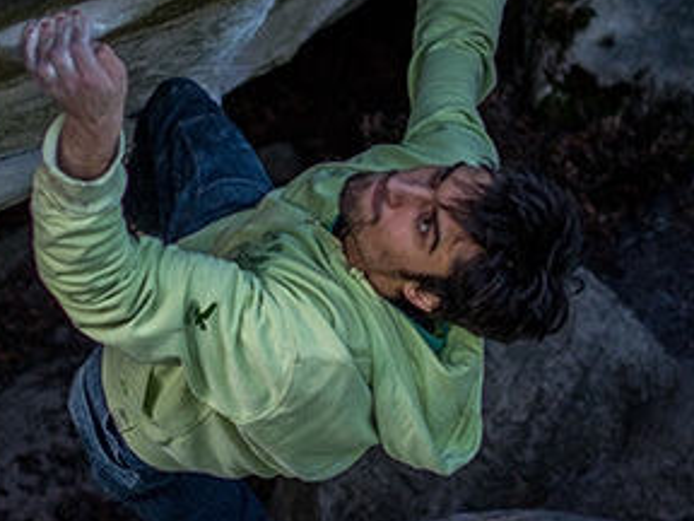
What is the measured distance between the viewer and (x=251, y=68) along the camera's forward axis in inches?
270

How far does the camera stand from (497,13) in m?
5.00

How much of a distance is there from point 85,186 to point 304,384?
79 centimetres

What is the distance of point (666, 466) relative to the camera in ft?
22.4

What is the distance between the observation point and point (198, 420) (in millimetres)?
4191

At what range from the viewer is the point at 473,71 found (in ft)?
15.8

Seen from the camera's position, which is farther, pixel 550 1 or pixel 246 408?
pixel 550 1

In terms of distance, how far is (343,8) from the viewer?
738 centimetres

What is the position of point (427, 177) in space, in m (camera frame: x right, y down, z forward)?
(0.20, -0.21, 4.04)

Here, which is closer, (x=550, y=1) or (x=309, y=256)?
(x=309, y=256)

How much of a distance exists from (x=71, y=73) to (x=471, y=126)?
5.24ft

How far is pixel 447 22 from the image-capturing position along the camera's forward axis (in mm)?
4875

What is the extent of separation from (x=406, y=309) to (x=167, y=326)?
708 mm

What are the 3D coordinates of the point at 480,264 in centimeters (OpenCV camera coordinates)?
(31, 1, 391)

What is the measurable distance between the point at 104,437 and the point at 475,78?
4.94 feet

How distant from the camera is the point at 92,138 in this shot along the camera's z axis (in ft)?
11.1

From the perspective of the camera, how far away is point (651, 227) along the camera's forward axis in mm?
8053

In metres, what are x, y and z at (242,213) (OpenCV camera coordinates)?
(-0.30, -0.13, 4.60)

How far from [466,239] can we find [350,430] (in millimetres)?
568

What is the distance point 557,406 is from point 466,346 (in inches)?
105
